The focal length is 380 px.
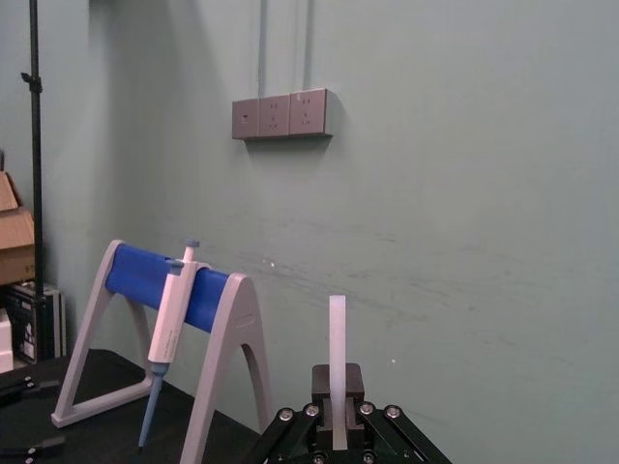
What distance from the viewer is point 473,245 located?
62.7 cm

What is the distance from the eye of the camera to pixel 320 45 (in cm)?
77.0

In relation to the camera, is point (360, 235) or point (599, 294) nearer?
point (599, 294)

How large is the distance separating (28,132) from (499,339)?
198.8 centimetres

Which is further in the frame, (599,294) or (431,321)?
(431,321)

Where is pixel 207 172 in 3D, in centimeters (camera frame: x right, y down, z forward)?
(-27.7, -17.2, 99.4)

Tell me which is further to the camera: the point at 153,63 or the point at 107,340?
the point at 107,340

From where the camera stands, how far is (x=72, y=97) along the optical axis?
55.32 inches

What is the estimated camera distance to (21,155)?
1730mm

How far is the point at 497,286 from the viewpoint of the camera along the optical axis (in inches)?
23.98

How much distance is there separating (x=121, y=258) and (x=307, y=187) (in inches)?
15.53

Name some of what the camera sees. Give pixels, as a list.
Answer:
- rod (338, 353)

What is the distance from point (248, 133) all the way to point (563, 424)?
78.7cm

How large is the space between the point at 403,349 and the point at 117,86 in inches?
46.42

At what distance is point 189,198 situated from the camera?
1.04 meters

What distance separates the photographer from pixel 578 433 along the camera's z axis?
55.8 centimetres

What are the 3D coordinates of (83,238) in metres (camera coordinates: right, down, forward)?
(-0.866, 0.000, 1.425)

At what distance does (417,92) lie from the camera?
0.66 metres
